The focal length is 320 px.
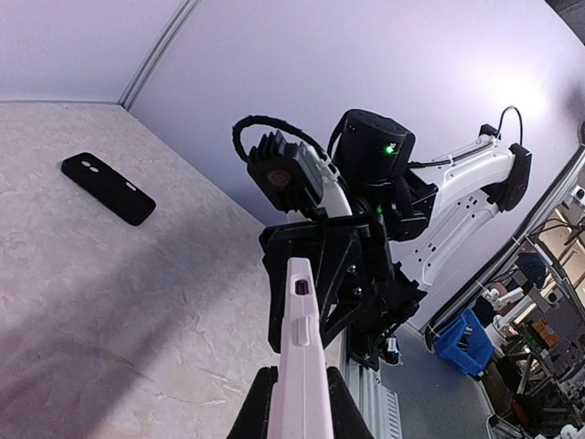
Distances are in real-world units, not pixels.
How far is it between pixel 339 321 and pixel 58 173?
414 mm

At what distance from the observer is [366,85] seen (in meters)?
0.670

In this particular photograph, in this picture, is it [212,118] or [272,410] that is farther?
[212,118]

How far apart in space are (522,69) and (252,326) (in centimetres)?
81.2

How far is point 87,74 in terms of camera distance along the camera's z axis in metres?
0.557

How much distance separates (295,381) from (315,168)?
6.11 inches

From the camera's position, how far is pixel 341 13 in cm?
63.3

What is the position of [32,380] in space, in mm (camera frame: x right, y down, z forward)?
(-199, 122, 167)

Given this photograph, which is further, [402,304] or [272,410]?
[402,304]

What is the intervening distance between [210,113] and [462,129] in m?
0.602

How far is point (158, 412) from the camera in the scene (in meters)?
0.228

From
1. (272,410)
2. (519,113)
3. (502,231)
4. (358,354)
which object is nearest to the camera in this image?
(272,410)

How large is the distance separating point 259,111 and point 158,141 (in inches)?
9.60

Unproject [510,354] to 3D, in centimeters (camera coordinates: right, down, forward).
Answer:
(275.4, 170.3, 321.2)

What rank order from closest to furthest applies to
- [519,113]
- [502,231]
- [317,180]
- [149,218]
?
1. [317,180]
2. [149,218]
3. [519,113]
4. [502,231]

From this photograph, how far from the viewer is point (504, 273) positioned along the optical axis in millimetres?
705

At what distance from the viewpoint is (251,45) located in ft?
2.249

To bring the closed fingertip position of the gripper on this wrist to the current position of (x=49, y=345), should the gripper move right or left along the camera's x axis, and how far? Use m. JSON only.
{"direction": "left", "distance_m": 0.204}

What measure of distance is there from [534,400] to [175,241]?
325.8 cm

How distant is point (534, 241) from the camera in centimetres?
63.7

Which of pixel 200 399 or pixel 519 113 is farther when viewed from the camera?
pixel 519 113

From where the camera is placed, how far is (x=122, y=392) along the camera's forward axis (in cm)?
21.8

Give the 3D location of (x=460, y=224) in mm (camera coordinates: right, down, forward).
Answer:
(288, 8, 509)

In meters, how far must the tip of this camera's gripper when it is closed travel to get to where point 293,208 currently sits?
0.138

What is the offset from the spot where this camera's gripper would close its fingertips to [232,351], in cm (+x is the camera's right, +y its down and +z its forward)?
(-7.2, 10.2, 25.5)

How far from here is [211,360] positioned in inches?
12.51

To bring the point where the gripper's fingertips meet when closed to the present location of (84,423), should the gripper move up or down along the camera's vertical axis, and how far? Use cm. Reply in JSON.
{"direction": "down", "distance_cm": 10.2}
